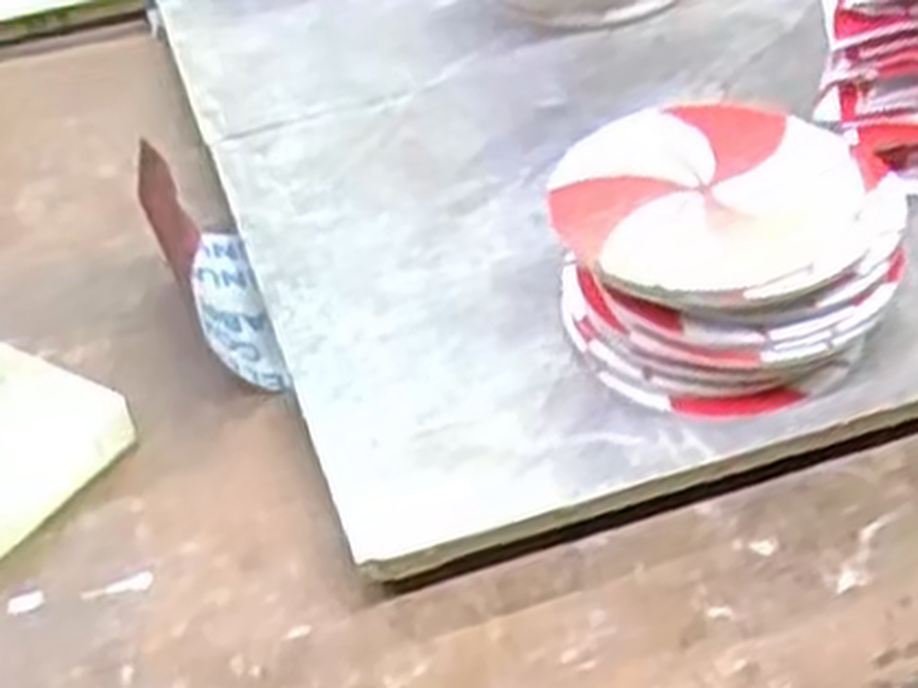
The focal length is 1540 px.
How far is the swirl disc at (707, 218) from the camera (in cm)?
50.2
